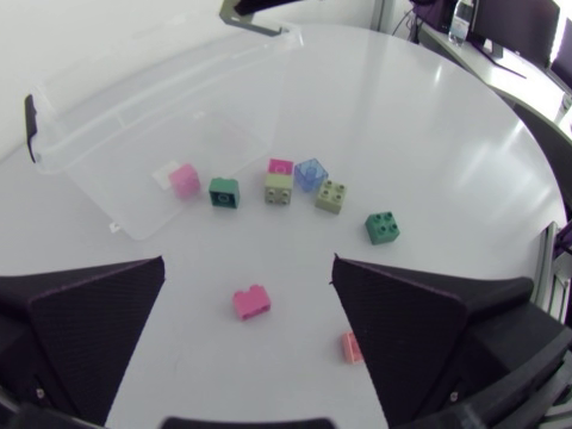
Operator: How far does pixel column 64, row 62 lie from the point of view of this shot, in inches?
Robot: 14
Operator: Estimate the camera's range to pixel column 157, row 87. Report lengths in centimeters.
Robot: 16
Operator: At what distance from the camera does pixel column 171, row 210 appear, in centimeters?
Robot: 29
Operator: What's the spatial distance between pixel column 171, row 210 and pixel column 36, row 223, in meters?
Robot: 0.24
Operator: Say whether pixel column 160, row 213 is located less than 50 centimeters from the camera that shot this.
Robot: yes
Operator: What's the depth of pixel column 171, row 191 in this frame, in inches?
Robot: 11
